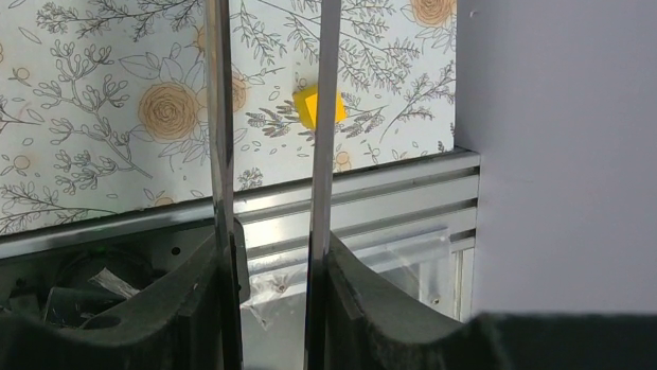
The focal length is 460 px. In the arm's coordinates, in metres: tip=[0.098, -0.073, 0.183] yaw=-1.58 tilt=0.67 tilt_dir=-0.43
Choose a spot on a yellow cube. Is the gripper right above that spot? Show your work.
Yellow cube: at (306, 97)
Going straight down, the gripper lands at: (195, 135)
Offset right in the image ≈ 0.079 m
Offset up in the image ≈ 0.025 m
Image right, in the arm's axes = (cos(yaw), sin(yaw)) = (cos(-1.58), sin(-1.58)) = (-0.009, -1.000)
Image up, in the arm's axes = (-sin(yaw), cos(yaw)) = (1.000, -0.009)
Move = offset right * image right + offset up * image up = 0.079 * (-0.009, -1.000) + 0.025 * (1.000, -0.009) = (0.024, -0.079) m
Target = tip + move = (0.098, -0.073) + (0.024, -0.079) = (0.122, -0.152) m
Length of the move = sqrt(0.024^2 + (-0.079)^2) = 0.083 m
Lined up (within 0.02 m)? 0.083 >= 0.02, so no
